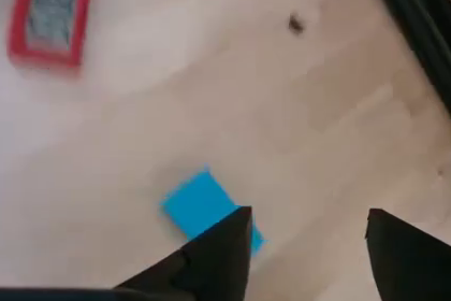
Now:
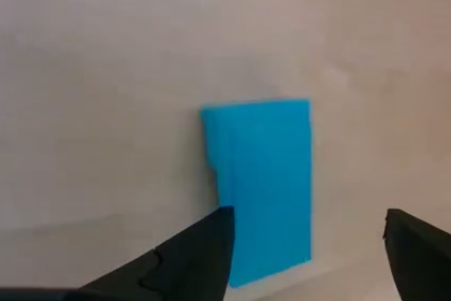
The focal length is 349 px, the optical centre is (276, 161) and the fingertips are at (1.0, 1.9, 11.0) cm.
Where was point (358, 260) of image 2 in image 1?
[311, 222]
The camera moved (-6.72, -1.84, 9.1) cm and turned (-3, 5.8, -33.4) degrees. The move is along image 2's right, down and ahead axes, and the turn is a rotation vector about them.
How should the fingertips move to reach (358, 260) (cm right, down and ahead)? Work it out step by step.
Same point in image 1: (311, 222)
Lens distortion: small
With the camera's turn undone = (311, 222) rotated by (3, -5.8, 33.4) degrees = (244, 203)
Parallax in x = 244 - 358 = -114 px
Pixels from centre = 244 - 276 = -32 px
Depth = (focal length × move right - pixels from centre × move ahead) / parallax = (349 × (-6.72) - (-32) × 9.1) / (-114) = (-2345.28 - (-291.2)) / (-114) = -2054.08 / (-114) = 18.0 cm
Right of the camera = (x - centre x) × depth / focal length = (358 - 276) × 18.0 / 349 = 4.2 cm
Down from the camera = (y - centre y) × depth / focal length = (260 - 161) × 18.0 / 349 = 5.1 cm
From the fingertips = (right, down, depth) - fingertips = (4.2, 5.1, 18.0) - (1.0, 1.9, 11.0) = (3.2, 3.2, 7.0) cm
Would closing now pinch that exact spot? no
